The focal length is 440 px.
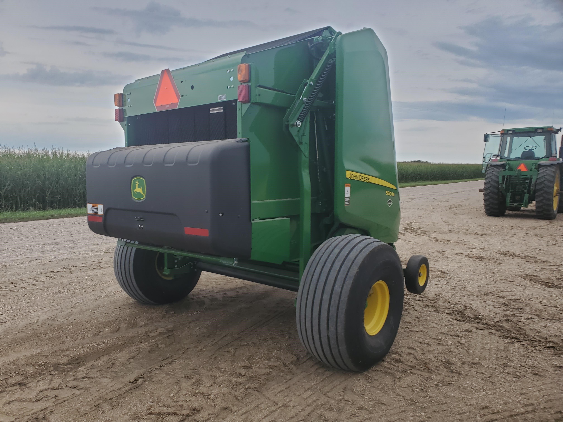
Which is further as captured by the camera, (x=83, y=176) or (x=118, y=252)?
(x=83, y=176)

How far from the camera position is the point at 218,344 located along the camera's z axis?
11.5ft

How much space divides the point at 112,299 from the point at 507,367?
371 cm

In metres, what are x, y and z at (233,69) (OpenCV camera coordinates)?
(-0.33, -0.97, 3.06)

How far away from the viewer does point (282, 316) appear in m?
4.14

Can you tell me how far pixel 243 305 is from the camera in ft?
14.6

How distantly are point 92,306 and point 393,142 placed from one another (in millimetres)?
3345

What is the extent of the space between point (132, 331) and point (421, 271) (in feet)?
8.86

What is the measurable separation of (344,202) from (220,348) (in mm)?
1486

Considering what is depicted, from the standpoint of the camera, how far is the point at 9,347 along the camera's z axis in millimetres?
3441

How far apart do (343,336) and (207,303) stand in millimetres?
2062

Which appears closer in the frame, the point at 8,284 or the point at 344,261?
the point at 344,261

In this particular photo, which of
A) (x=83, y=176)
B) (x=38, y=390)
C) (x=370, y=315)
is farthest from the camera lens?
(x=83, y=176)

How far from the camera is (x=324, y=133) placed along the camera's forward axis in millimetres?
3590

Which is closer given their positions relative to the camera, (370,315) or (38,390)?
(38,390)

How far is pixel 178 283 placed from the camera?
4574 mm

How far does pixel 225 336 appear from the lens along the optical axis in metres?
3.65

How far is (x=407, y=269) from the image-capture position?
13.5 feet

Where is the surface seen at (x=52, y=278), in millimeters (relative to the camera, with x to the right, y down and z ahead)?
(-2769, 815, 5367)

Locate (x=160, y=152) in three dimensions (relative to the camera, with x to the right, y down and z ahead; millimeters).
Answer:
(-838, -404, 3086)

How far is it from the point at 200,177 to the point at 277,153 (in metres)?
0.63

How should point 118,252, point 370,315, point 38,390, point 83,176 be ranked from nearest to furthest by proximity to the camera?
1. point 38,390
2. point 370,315
3. point 118,252
4. point 83,176

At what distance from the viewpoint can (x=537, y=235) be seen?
28.8 ft
